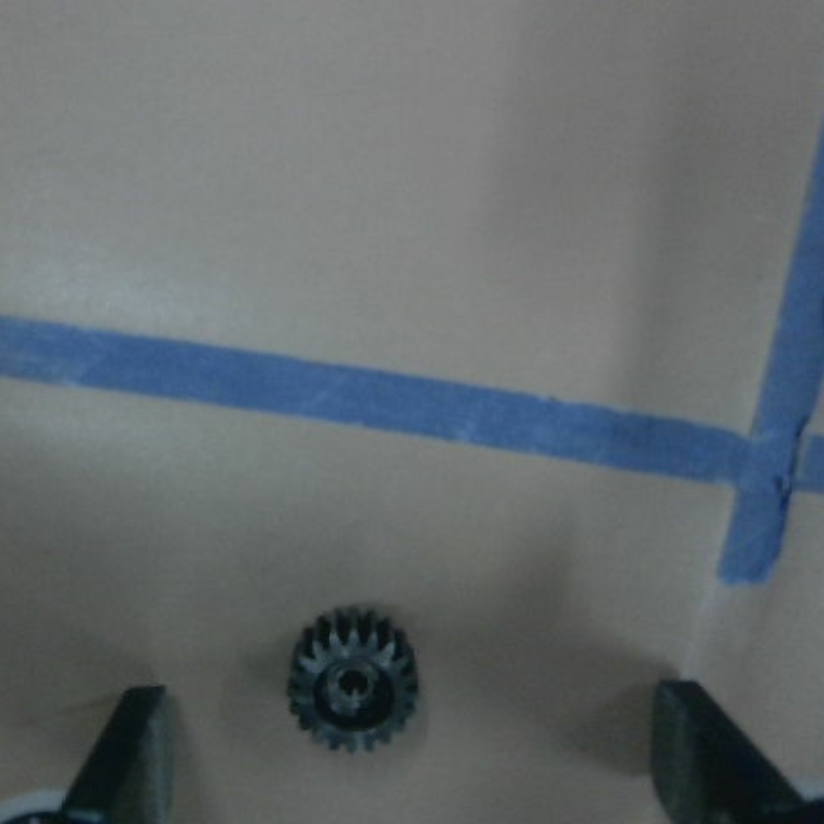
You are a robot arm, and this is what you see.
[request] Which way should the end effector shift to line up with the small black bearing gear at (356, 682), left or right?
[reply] left
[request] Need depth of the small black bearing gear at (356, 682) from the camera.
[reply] approx. 14.1 centimetres
